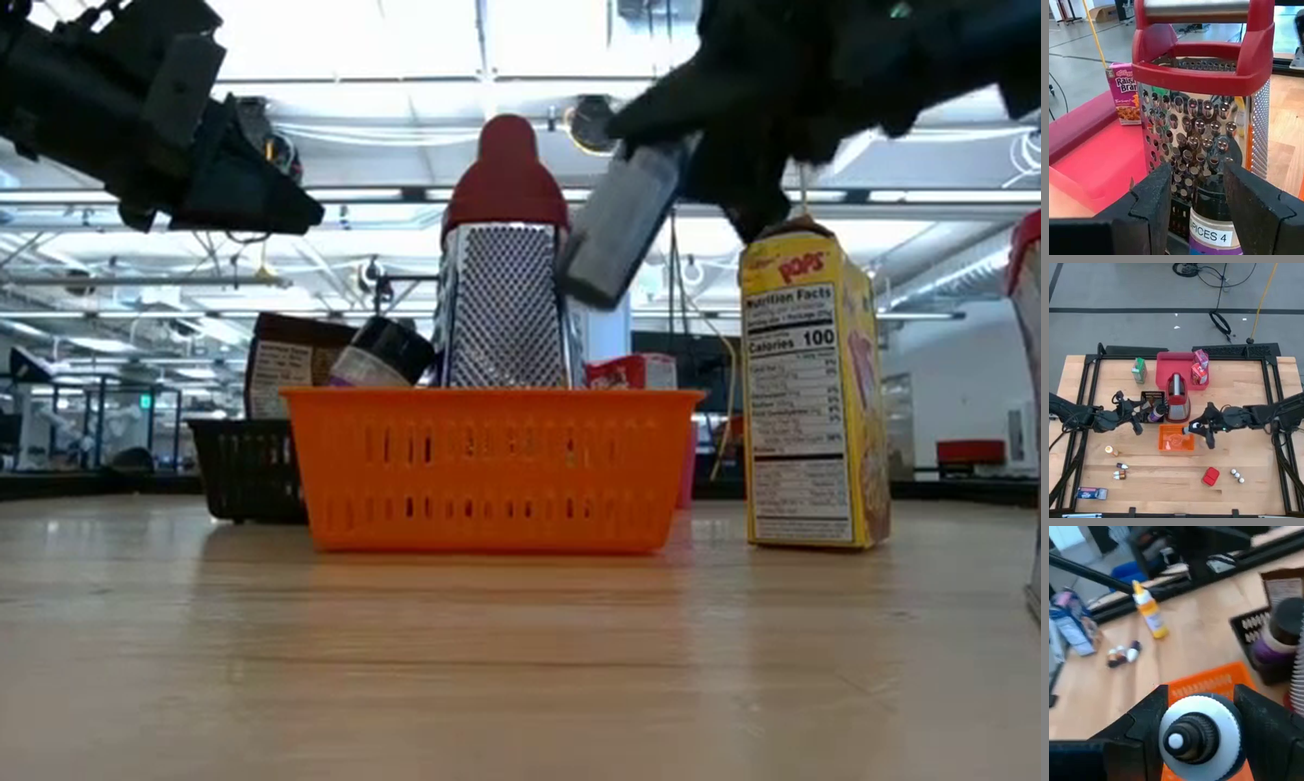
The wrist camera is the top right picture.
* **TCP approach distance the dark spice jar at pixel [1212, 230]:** 0.04 meters
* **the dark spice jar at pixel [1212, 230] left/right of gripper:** right
